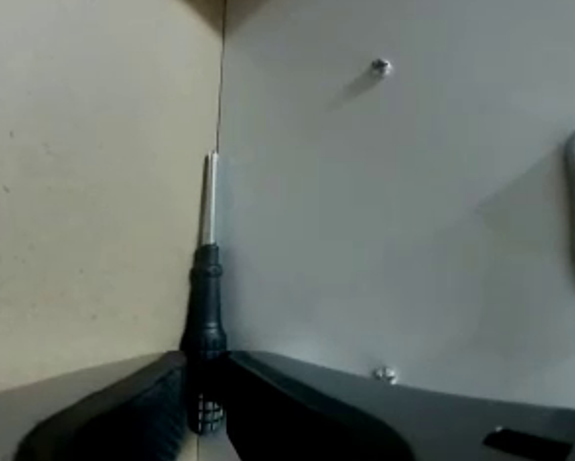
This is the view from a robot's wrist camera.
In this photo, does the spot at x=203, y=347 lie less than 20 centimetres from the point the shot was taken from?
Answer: Yes
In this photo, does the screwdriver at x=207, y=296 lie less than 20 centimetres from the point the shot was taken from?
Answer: Yes
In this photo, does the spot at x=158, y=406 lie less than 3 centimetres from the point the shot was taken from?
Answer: No
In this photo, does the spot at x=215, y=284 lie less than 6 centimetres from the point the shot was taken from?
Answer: No
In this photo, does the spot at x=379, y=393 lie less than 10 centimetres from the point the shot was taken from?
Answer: Yes
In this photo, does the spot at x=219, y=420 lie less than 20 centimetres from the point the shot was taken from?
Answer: Yes
